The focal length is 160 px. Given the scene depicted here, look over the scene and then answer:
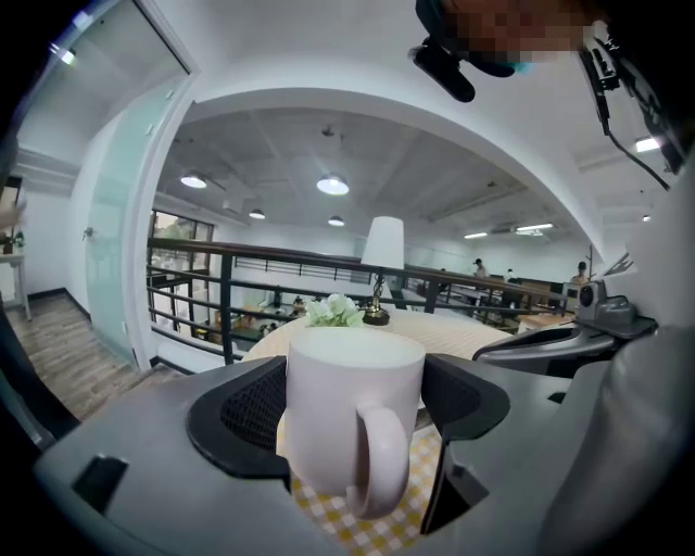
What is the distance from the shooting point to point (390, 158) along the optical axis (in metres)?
2.879

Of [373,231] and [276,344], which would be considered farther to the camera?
[373,231]

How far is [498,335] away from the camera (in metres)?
0.538

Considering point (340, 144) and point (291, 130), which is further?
point (340, 144)

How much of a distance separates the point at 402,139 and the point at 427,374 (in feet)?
11.242

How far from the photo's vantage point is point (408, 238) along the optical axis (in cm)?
549.0

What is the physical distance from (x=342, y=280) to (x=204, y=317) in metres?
4.713

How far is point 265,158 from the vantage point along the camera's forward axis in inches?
114.19

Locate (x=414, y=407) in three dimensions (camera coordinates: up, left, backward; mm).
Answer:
(-64, -31, -65)

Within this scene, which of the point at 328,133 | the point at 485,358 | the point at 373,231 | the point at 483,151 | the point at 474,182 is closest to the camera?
the point at 485,358

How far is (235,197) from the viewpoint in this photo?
10.695 ft

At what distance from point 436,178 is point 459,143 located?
2.737m

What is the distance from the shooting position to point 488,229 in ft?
15.886

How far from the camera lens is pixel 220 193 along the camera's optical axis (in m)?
3.018

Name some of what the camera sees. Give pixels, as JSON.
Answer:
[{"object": "railing", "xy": [217, 293]}]

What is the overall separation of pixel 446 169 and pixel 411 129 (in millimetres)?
1362

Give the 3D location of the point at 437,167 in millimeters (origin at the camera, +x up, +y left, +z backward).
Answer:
(2317, -1830, -2896)

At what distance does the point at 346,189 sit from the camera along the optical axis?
2384mm
